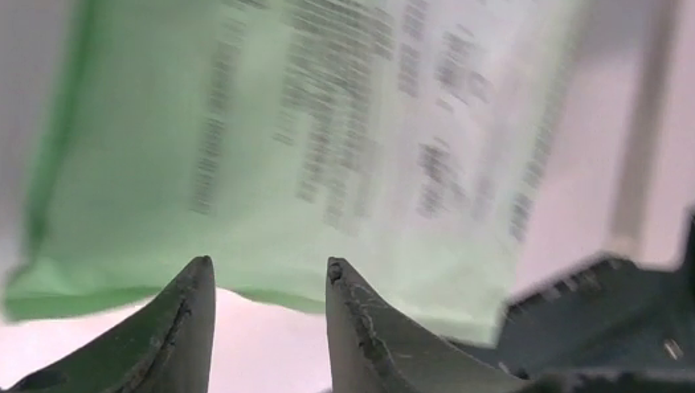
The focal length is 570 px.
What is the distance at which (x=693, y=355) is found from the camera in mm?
397

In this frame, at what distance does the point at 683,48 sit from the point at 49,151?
340 millimetres

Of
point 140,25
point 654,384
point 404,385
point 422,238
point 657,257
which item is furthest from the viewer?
point 657,257

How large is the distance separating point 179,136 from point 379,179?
83 millimetres

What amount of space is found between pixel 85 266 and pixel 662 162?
1.069ft

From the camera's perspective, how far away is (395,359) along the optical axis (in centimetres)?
8.3

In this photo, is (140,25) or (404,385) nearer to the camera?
(404,385)

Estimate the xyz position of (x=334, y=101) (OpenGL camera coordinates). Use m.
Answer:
(-0.005, 0.034, -0.204)

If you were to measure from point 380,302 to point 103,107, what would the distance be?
0.362 ft

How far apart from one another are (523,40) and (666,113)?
14.1 cm

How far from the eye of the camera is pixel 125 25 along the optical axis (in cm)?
16.6

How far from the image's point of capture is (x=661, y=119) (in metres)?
0.348

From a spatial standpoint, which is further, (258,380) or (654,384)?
(258,380)

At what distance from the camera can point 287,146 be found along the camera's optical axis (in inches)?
7.73

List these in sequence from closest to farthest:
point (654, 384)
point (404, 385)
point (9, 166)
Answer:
point (654, 384) < point (404, 385) < point (9, 166)

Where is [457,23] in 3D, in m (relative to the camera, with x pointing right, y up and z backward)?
(0.044, 0.070, -0.239)

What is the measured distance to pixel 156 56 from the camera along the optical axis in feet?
0.557

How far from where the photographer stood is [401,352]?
0.086 meters

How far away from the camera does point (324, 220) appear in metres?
0.212

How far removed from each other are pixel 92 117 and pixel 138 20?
0.033 meters

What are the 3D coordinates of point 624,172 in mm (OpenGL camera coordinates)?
(155, 13, -343)

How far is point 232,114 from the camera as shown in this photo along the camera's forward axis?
0.183 m

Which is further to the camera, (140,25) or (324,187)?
(324,187)
